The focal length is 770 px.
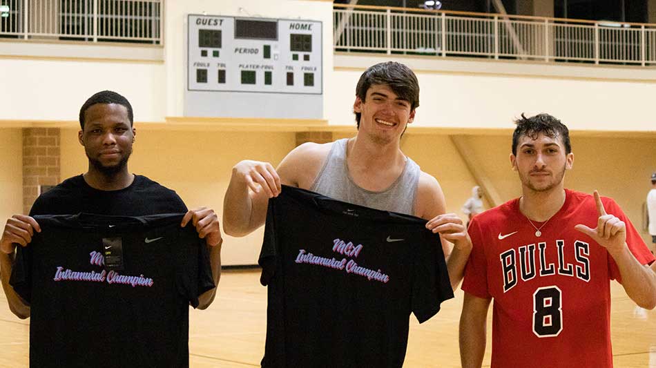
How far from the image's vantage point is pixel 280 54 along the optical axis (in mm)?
16141

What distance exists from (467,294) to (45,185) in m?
15.3

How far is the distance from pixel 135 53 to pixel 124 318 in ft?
41.0

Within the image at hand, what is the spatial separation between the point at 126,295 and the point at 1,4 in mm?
13371

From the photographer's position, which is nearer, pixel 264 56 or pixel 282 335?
pixel 282 335

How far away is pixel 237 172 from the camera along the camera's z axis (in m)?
3.82

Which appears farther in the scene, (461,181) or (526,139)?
(461,181)

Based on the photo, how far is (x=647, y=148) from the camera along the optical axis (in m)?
22.5

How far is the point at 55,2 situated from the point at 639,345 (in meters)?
12.9

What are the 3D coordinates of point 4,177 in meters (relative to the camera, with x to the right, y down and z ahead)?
(-7.41, -0.16, 17.72)

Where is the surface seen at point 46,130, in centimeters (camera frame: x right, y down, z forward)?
(-637, -120, 1750)

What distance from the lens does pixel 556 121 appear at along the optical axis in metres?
3.94

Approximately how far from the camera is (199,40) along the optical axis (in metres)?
15.7

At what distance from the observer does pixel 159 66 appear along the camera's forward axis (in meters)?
15.8

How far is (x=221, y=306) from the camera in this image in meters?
13.1

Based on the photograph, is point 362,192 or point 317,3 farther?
point 317,3

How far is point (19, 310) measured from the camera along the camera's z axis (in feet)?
13.1

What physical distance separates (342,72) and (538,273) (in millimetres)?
13306

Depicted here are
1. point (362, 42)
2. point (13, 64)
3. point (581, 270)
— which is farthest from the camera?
point (362, 42)

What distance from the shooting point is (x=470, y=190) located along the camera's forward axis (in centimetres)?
2108

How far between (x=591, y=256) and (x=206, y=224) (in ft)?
6.35

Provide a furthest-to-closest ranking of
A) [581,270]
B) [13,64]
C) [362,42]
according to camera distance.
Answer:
[362,42] > [13,64] > [581,270]

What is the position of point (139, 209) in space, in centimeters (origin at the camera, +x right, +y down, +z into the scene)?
(-98, 13, 402)
